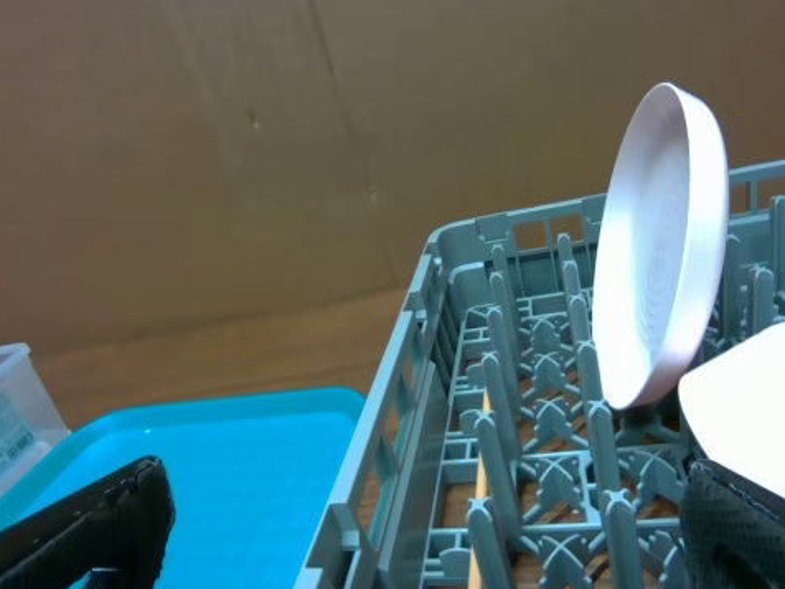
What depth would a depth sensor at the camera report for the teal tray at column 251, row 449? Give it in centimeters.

42.6 cm

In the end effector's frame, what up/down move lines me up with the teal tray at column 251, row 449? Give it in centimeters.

22.0 cm down

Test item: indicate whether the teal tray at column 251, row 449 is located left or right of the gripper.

left

